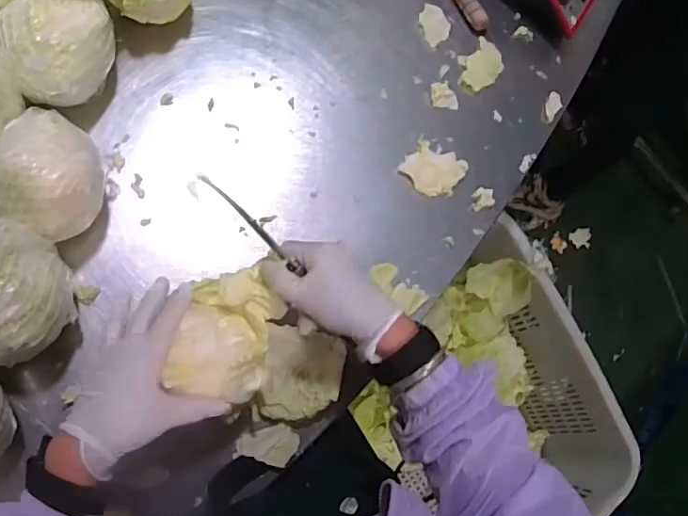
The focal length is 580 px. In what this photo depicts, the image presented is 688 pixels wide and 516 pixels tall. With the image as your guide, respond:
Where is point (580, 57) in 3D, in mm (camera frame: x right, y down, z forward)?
(367, -269, 777)

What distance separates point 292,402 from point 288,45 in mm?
409

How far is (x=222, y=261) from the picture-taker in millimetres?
594

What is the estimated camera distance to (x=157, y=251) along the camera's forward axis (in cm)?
58.0

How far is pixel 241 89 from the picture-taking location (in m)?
0.635

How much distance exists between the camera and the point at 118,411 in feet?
1.300

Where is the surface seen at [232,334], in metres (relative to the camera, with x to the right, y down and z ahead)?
(-0.091, 0.065, 0.474)

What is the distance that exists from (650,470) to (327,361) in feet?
4.214

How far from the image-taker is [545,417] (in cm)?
109.1

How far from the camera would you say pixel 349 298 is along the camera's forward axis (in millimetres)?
463

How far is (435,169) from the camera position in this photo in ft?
2.160

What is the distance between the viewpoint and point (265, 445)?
1.820 ft

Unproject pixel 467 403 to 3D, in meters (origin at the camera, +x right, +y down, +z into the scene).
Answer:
(0.098, 0.111, 0.427)

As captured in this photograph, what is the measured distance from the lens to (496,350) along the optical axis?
3.330 ft
